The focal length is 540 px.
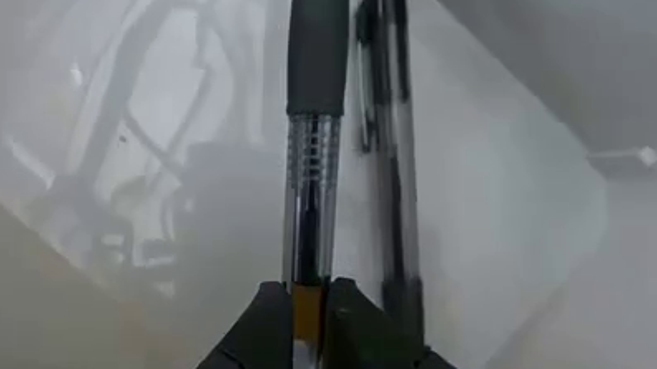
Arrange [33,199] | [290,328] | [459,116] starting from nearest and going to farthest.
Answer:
[290,328] → [33,199] → [459,116]

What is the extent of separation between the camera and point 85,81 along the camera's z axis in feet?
0.455

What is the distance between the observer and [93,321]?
0.443ft

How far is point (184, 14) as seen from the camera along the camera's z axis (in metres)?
0.144

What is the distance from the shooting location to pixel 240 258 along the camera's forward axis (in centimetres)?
14.8

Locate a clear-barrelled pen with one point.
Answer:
(316,95)

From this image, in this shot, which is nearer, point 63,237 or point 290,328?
point 290,328

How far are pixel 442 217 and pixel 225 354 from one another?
3.97 inches

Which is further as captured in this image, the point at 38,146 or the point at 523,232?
the point at 523,232

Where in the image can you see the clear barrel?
[305, 295]

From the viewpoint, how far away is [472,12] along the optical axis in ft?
0.503

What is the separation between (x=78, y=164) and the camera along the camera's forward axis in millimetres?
139

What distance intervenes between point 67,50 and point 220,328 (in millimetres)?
87

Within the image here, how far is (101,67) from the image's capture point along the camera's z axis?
0.139 m

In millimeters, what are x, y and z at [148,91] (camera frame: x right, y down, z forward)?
(-49, -25, 142)

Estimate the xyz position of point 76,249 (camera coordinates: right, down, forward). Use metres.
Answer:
(-0.068, 0.017, 0.137)

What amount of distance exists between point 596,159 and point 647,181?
1.4 cm

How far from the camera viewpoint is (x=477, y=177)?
0.527 ft

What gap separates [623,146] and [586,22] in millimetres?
44
